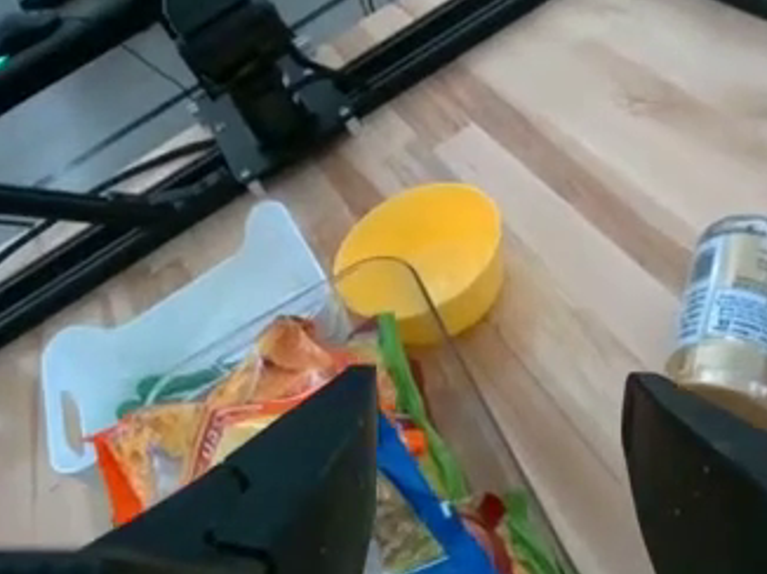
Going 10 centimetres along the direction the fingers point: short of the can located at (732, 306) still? Yes.
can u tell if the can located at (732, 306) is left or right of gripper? right
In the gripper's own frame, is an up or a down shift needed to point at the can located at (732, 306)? Down.
